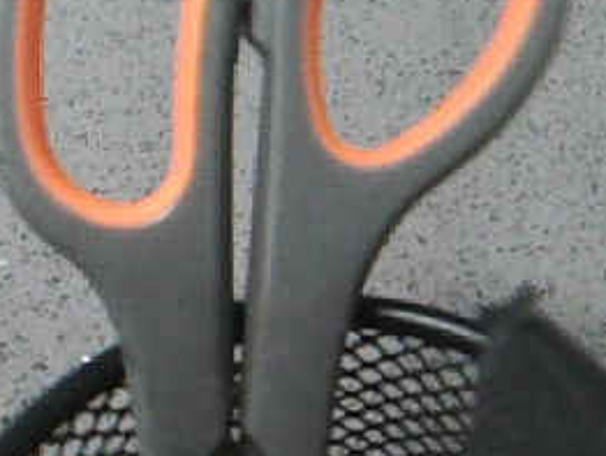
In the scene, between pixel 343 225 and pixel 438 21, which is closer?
pixel 343 225

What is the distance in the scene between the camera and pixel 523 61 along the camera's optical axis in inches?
5.69

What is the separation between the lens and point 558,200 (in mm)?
308

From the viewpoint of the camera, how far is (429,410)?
163mm

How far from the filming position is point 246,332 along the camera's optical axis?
149 millimetres

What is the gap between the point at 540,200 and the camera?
30.9cm

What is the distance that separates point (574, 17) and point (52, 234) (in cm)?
26.6

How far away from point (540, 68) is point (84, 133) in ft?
0.735

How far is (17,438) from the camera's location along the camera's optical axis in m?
0.149

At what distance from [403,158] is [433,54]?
0.726ft

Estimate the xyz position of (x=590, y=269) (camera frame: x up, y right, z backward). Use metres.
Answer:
(-0.010, 0.071, -0.290)

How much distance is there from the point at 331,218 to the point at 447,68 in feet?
0.719

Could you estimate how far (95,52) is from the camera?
1.248 ft

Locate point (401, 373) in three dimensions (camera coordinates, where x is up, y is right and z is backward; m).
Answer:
(-0.020, 0.014, -0.162)

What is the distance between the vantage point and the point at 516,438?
104 millimetres

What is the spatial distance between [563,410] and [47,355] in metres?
0.207

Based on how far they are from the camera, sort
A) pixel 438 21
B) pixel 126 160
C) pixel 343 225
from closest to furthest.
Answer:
pixel 343 225, pixel 126 160, pixel 438 21

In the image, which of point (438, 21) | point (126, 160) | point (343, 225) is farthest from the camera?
point (438, 21)

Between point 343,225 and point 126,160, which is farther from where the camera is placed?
point 126,160

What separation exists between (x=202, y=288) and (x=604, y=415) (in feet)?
0.195

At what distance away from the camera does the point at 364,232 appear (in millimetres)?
147

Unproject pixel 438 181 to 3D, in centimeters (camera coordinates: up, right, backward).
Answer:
(0.6, 1.8, -15.0)
